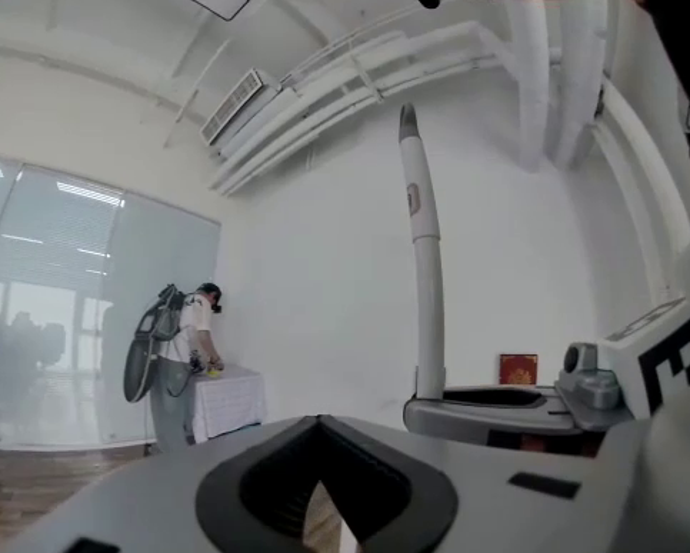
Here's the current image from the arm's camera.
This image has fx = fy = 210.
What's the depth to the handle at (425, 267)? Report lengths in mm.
157 millimetres
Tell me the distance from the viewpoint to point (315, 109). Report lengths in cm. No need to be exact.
156 centimetres
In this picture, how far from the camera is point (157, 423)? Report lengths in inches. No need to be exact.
38 inches
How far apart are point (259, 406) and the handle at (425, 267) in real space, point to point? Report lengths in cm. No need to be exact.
203 centimetres
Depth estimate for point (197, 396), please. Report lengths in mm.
1191 millimetres
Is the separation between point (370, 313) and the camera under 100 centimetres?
no
